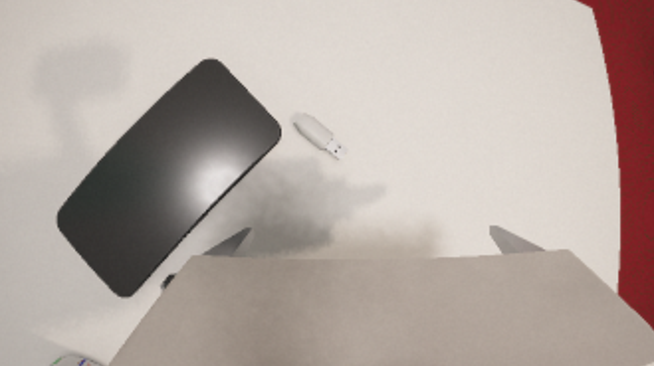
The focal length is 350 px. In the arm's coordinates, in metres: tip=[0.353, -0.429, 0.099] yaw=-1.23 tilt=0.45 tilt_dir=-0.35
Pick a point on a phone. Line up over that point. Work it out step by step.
Phone: at (167, 175)
Spot straight below the gripper: (337, 222)
Offset right in the picture: about -0.101 m
Offset up in the picture: about 0.027 m
Picture right, in the arm's axes = (cos(yaw), sin(yaw)) = (cos(-1.23), sin(-1.23)) = (0.334, -0.942)
Picture up, in the arm's axes = (-sin(yaw), cos(yaw)) = (0.942, 0.334)
Move = offset right * picture right + offset up * picture up = -0.101 * (0.334, -0.942) + 0.027 * (0.942, 0.334) = (-0.008, 0.104) m
New position = tip + move = (0.353, -0.429) + (-0.008, 0.104) = (0.345, -0.325) m
Length of the move = sqrt((-0.008)^2 + 0.104^2) = 0.104 m
Lined up to begin with (within 0.02 m)? 0.104 >= 0.02, so no
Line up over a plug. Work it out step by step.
Plug: at (320, 135)
Spot straight below the gripper: (337, 222)
Offset right in the picture: about -0.013 m
Offset up in the picture: about 0.051 m
Picture right, in the arm's axes = (cos(yaw), sin(yaw)) = (cos(-1.23), sin(-1.23)) = (0.334, -0.942)
Picture up, in the arm's axes = (-sin(yaw), cos(yaw)) = (0.942, 0.334)
Move = offset right * picture right + offset up * picture up = -0.013 * (0.334, -0.942) + 0.051 * (0.942, 0.334) = (0.044, 0.029) m
New position = tip + move = (0.353, -0.429) + (0.044, 0.029) = (0.397, -0.400) m
Length of the move = sqrt(0.044^2 + 0.029^2) = 0.053 m
Lined up to begin with (within 0.02 m)? 0.053 >= 0.02, so no
